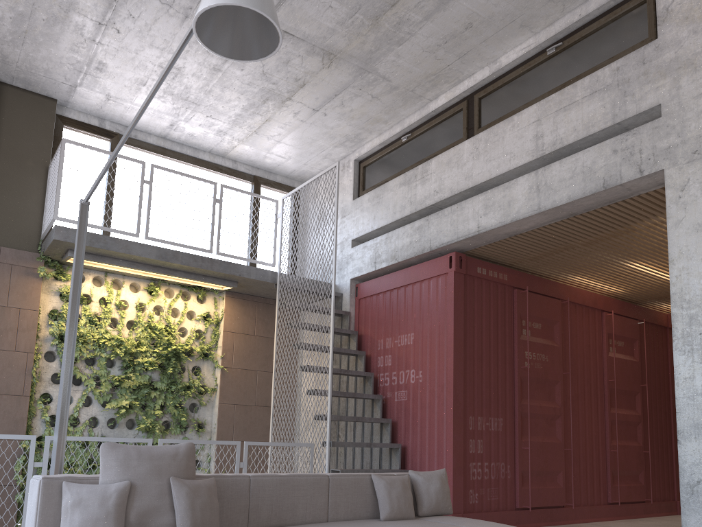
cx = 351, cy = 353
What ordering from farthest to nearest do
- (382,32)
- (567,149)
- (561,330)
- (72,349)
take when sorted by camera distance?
1. (561,330)
2. (382,32)
3. (567,149)
4. (72,349)

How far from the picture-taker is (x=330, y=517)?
14.0ft

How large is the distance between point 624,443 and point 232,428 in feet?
17.9

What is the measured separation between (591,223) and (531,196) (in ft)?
2.37

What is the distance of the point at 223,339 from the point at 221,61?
11.5ft

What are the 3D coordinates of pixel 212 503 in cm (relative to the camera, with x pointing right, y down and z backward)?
(-81, 87, -352)

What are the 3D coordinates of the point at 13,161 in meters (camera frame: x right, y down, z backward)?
(-3.99, -2.27, -7.10)

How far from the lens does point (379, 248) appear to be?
7.80 meters

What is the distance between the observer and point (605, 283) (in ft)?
26.6

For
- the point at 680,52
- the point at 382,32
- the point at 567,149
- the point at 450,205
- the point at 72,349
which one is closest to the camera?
the point at 72,349

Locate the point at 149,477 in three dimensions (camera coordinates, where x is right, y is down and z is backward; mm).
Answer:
(-1130, 694, -3376)

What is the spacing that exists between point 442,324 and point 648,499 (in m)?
4.30

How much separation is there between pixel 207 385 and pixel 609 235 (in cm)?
540

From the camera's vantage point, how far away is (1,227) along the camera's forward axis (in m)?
6.96

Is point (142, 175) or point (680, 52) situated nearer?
point (680, 52)

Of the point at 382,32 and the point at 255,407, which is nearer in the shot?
the point at 382,32

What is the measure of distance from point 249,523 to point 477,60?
211 inches

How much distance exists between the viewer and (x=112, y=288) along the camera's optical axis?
771cm

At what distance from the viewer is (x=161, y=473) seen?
342 cm

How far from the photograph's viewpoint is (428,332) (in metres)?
7.03

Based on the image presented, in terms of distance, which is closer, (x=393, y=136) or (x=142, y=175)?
(x=142, y=175)

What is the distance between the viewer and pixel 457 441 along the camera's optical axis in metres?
6.52

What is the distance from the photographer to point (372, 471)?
21.4 ft
